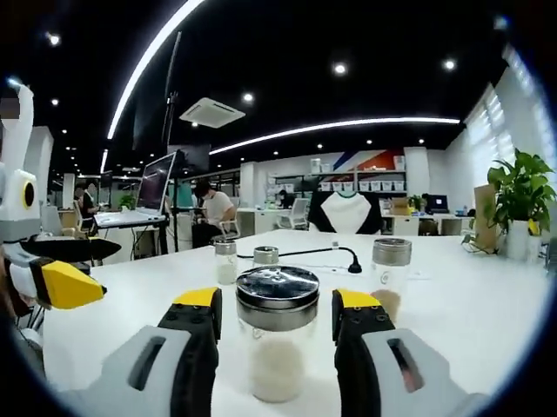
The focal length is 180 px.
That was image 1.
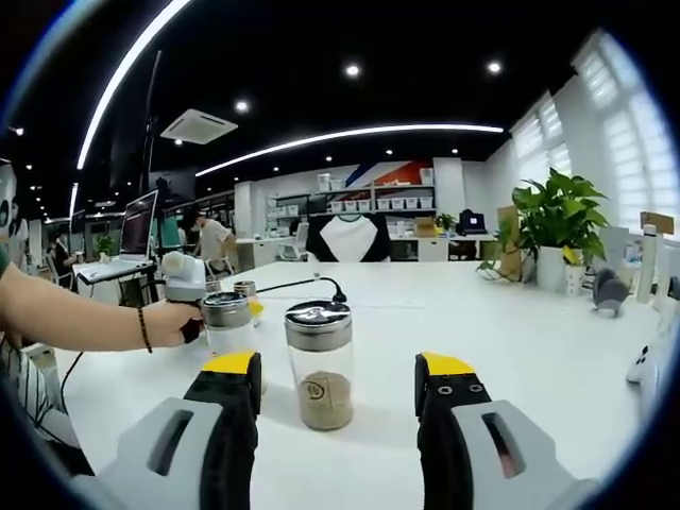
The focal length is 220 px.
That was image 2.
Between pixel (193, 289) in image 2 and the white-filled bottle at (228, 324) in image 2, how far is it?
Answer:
0.144 m
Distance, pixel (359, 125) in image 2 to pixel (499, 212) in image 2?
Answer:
3.733 m
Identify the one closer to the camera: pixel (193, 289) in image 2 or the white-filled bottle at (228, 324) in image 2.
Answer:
the white-filled bottle at (228, 324) in image 2
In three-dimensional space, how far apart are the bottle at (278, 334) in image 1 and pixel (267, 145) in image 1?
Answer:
5.786 m
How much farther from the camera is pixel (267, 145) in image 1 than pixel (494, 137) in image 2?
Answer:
2.170 m
